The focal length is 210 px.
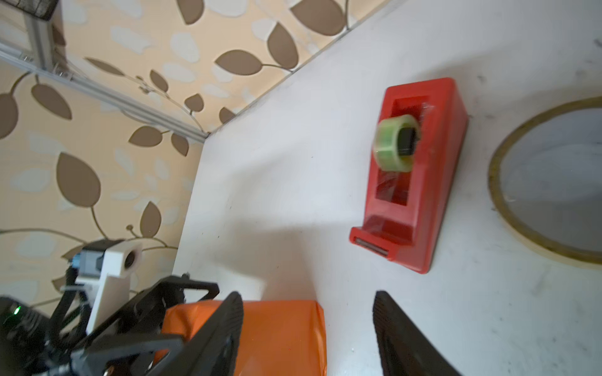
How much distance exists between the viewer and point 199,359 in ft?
0.20

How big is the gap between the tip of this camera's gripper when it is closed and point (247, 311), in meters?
0.16

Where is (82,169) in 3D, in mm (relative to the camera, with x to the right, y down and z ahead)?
(-655, -36, 611)

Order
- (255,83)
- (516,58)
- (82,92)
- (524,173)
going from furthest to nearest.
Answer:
(82,92)
(255,83)
(516,58)
(524,173)

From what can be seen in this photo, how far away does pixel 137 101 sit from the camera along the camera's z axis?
0.70 m

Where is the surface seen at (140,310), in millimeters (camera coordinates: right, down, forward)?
(-207, 147, 260)

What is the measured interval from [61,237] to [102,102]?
1.270ft

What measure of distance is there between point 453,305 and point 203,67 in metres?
0.65

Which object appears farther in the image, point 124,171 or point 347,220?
point 124,171

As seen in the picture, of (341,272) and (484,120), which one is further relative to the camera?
(341,272)

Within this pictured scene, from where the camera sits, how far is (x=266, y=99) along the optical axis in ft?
1.75

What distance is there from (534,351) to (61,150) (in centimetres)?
96.9

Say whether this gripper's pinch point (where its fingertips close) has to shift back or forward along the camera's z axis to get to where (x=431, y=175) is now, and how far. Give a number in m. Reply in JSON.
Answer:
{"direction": "forward", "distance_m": 0.075}

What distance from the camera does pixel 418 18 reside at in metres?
0.28

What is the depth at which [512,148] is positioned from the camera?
0.469 feet

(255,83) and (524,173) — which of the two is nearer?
(524,173)

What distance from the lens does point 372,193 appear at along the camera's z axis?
0.20m

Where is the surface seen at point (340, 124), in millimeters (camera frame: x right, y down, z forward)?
(50, -85, 328)

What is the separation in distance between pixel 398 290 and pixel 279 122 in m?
0.37

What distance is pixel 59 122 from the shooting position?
59.1 centimetres

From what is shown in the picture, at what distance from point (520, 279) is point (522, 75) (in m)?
0.16

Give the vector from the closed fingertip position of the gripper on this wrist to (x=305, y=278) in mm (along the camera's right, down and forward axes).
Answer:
(-2, 74, 200)

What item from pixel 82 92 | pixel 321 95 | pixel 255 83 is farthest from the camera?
pixel 82 92

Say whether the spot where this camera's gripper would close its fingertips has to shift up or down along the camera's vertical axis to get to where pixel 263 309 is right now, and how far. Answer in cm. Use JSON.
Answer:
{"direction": "down", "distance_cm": 7.9}

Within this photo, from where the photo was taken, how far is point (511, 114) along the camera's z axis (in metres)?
0.18

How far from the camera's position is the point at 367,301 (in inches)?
8.97
